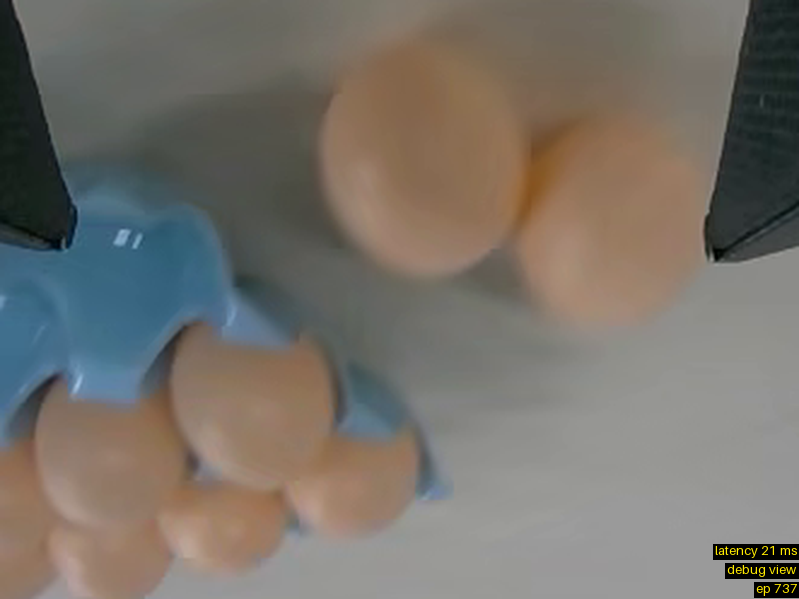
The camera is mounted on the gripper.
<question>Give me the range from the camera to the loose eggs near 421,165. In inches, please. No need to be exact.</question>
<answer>Estimated at 7 inches.</answer>
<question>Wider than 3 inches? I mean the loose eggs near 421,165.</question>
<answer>No.</answer>
